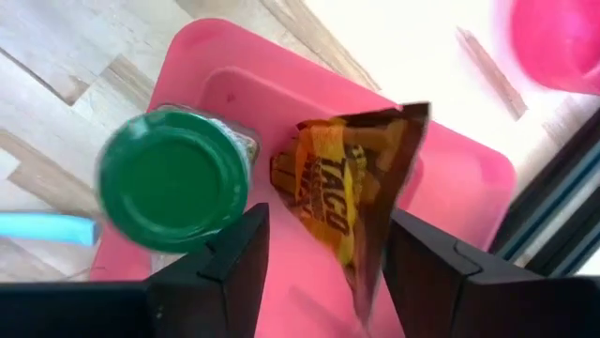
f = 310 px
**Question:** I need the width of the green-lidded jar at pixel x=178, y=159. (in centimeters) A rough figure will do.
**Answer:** I'd estimate 4 centimetres.

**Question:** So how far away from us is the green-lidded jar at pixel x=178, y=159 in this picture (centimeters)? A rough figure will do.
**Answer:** About 9 centimetres from the camera.

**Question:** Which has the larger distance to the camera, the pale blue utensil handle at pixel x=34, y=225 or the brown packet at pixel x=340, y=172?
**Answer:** It would be the pale blue utensil handle.

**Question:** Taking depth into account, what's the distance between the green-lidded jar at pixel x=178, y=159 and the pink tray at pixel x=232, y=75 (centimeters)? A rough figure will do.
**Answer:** The distance is about 12 centimetres.

